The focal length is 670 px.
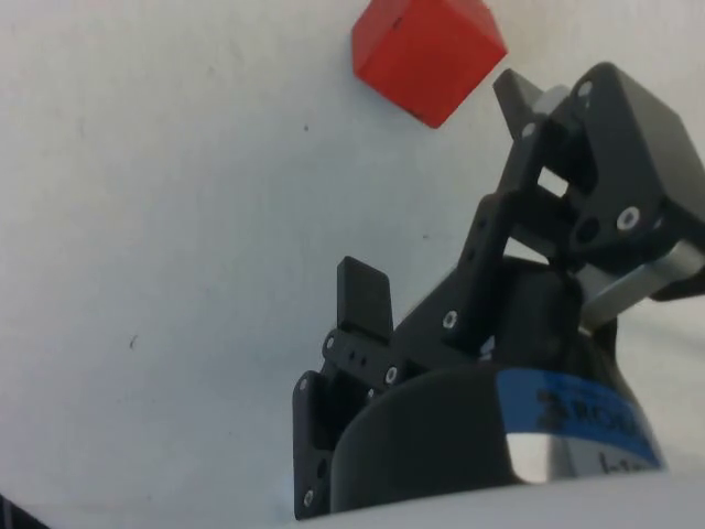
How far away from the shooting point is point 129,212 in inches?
16.00

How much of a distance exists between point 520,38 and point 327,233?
0.158 m

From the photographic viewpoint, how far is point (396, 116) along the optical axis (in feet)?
1.197

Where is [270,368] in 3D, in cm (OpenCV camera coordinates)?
(-6.3, 7.0, 50.4)

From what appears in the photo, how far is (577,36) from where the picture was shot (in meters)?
0.337

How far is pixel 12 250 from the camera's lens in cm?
42.5

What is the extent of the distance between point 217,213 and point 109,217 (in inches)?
2.57

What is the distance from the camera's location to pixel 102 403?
0.530 meters

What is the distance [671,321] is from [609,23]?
0.756 ft

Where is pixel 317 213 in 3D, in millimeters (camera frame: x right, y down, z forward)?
(-22, -38, 408)

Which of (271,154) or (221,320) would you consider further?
(221,320)

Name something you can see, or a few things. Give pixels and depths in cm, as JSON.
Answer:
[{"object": "red cube", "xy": [427, 52], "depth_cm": 28.8}]

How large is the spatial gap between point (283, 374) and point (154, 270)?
130 mm

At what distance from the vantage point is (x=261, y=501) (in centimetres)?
62.9

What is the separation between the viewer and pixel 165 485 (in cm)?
60.9

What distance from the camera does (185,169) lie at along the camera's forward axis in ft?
1.266

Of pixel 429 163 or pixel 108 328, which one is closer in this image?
pixel 429 163

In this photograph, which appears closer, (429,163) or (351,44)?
(351,44)
